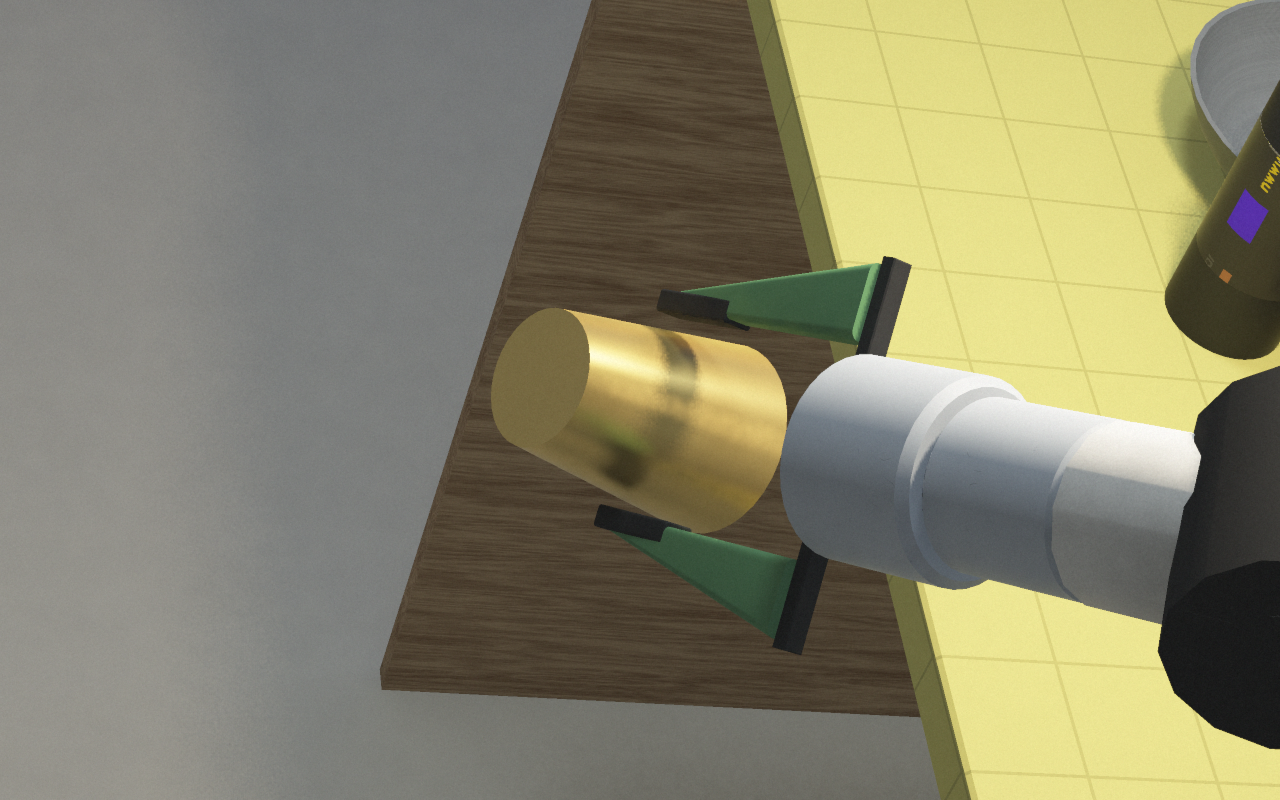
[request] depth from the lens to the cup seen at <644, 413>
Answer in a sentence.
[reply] The camera is separated from the cup seen at <644, 413> by 3ft.
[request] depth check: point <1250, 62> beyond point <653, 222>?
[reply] No
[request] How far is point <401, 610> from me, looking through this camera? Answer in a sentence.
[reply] Judging by eye, point <401, 610> is 7ft from the camera.
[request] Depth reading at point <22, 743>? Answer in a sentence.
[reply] The distance from the camera to point <22, 743> comes out to 7ft.
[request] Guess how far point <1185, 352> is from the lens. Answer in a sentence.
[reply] From the lens, point <1185, 352> is about 4ft away.
